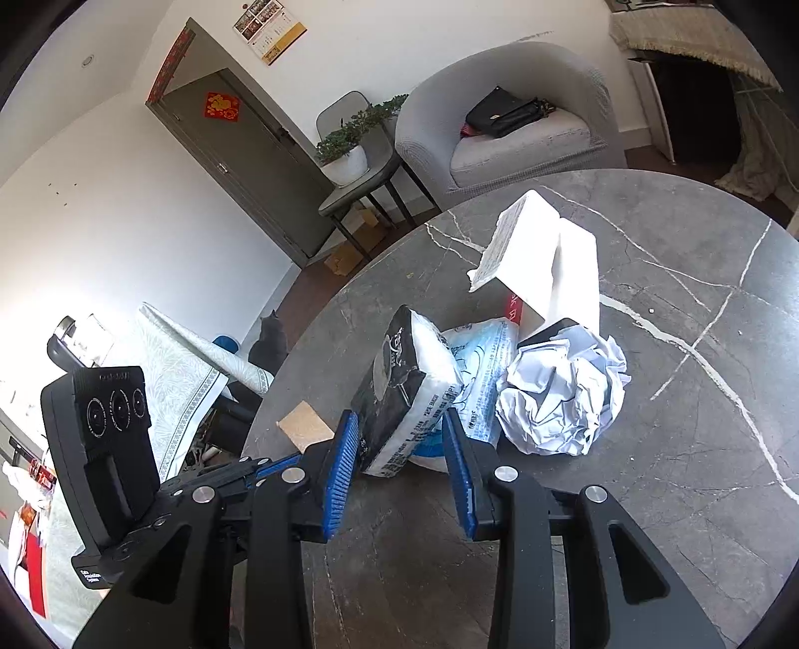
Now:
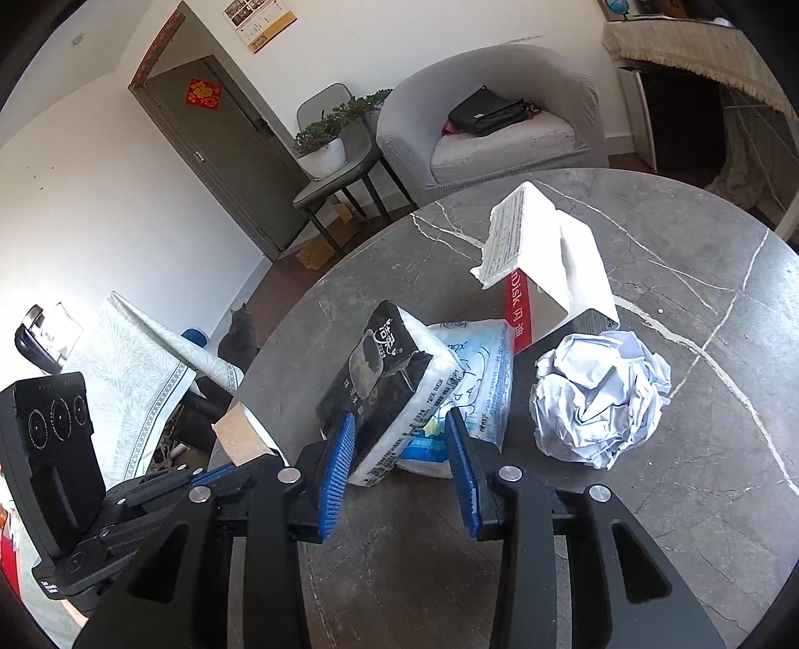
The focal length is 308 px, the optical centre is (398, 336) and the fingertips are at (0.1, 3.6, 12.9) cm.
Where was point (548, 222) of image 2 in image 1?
[545, 231]
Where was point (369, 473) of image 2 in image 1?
[383, 468]
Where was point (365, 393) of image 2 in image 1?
[380, 398]
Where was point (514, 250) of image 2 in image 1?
[499, 259]
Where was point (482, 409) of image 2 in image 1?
[472, 406]
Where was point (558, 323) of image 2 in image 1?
[534, 330]
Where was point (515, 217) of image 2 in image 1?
[511, 226]
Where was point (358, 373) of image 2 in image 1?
[378, 377]
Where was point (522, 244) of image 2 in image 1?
[504, 255]
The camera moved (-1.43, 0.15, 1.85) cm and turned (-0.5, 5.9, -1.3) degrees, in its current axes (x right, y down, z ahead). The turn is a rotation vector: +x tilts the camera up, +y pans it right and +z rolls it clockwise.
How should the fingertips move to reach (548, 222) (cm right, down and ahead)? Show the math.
Match in image 1: (545, 231)
Lens distortion: too large to triangulate
Depth ≈ 12.6 cm
Right of the camera ≈ 7.1 cm
Down from the camera ≈ -5.4 cm
From the fingertips = (right, down, depth) - fingertips = (7.1, -5.4, 12.6) - (0.1, 3.6, 12.9) = (7.0, -9.0, -0.3) cm
Between the fingers? no
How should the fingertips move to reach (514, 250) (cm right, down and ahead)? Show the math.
Match in image 1: (499, 259)
Lens distortion: small
Corrected for the turn = (499, 259) rotated by (0.5, -5.9, 1.3) degrees = (467, 260)
Parallax in x = 467 - 514 = -47 px
Pixels from centre = 467 - 398 = 69 px
Depth = (focal length · move right - pixels from centre · move ahead) / parallax = (308 · (-1.43) - 69 · 1.85) / (-47) = (-440.44 - 127.65) / (-47) = -568.09 / (-47) = 12.1 cm
Right of the camera ≈ 4.9 cm
Down from the camera ≈ -3.7 cm
From the fingertips = (right, down, depth) - fingertips = (4.9, -3.7, 12.1) - (0.1, 3.6, 12.9) = (4.8, -7.3, -0.8) cm
Between the fingers? no
